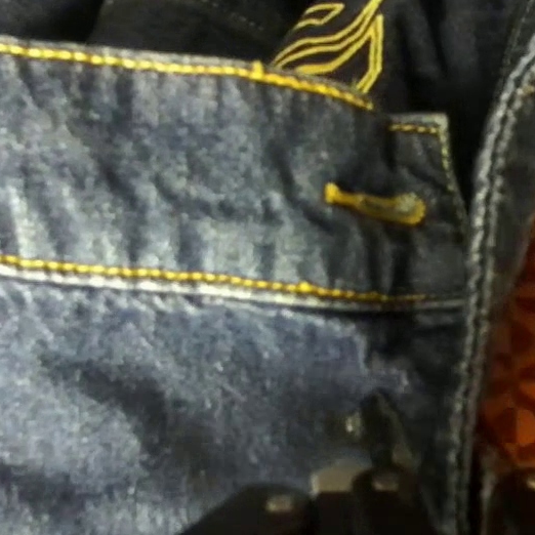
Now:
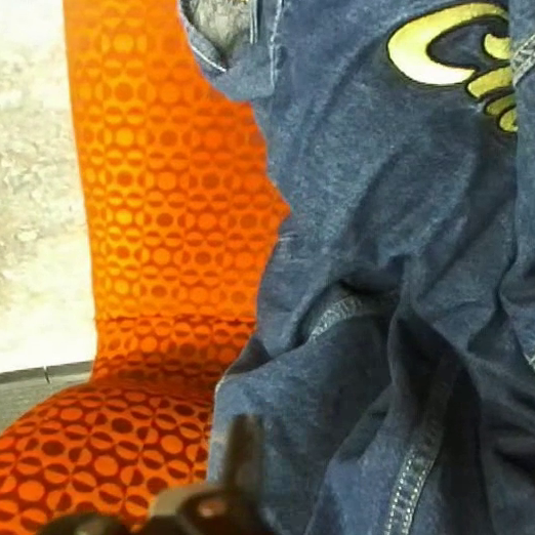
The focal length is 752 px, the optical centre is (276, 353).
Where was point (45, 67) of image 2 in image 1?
out of view
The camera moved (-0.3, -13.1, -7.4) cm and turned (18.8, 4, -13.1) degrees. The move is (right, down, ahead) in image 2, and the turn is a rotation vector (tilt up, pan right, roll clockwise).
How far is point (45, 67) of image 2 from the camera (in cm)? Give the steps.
In image 1: out of view, so can't triangulate
Depth ≈ 110.7 cm
